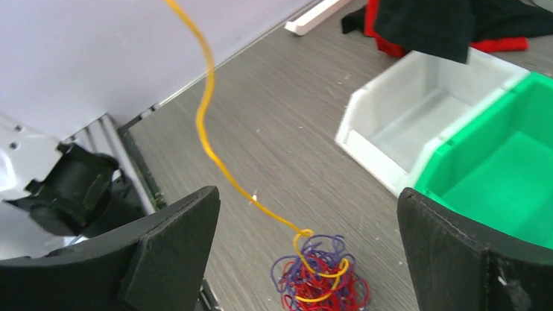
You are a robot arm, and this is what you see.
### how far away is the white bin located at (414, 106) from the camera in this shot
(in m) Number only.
0.443

